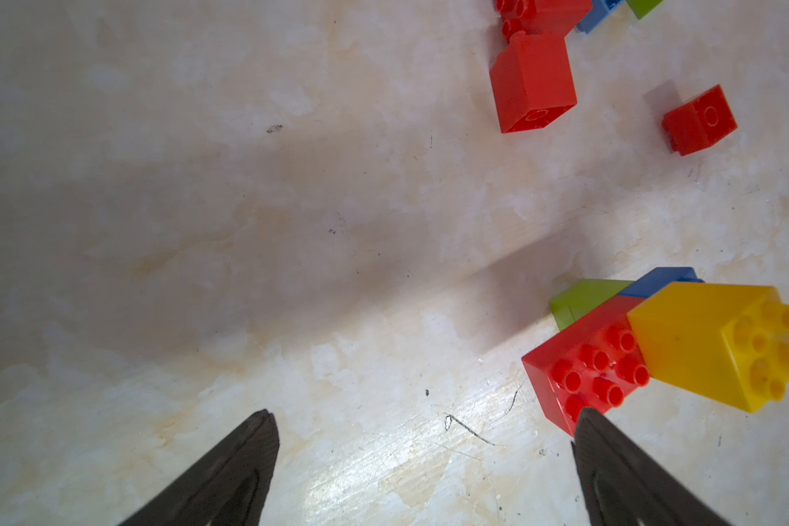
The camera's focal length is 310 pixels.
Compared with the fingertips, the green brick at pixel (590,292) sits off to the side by 10.0 cm right.
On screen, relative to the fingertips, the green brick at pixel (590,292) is higher.
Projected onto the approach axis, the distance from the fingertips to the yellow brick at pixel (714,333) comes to 2.5 cm.
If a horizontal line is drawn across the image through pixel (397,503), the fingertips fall above it.
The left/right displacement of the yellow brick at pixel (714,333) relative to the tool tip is 10.4 cm right.
